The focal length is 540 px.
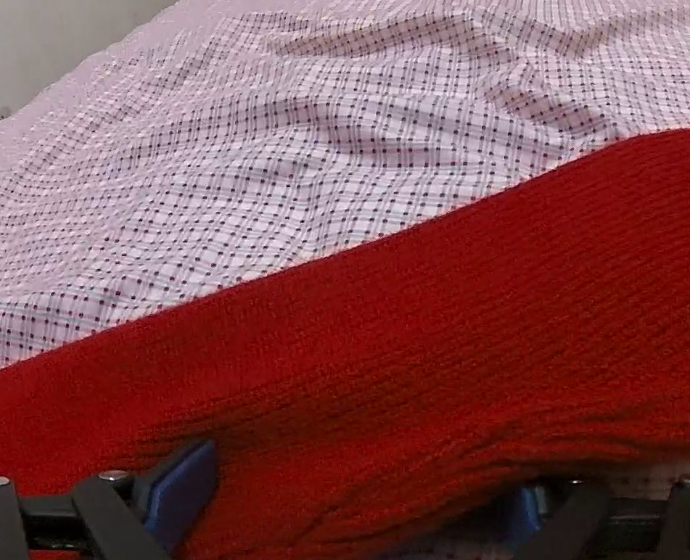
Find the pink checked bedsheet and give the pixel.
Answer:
(269,122)

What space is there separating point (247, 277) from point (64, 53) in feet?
6.084

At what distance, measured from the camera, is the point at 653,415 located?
108 mm

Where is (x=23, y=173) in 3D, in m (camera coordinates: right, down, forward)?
(-0.234, -0.083, 0.347)

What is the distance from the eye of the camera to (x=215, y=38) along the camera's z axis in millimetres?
432

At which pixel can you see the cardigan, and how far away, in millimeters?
(415, 333), 135 millimeters

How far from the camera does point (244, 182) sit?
0.266m

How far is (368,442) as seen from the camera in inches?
4.88

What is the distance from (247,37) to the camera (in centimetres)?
42.6

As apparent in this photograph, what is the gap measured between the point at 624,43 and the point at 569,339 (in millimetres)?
300

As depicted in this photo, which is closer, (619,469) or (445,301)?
(619,469)

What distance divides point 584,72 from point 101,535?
319 mm

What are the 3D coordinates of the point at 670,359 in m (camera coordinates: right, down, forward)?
(0.083, 0.019, 0.120)

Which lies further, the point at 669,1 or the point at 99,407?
the point at 669,1

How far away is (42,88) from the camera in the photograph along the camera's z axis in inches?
60.84

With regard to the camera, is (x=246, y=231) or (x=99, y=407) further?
(x=246, y=231)

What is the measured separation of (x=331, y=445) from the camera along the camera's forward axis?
12.5cm

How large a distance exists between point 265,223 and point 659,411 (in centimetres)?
18.1

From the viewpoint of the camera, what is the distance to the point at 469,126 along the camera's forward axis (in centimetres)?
25.8
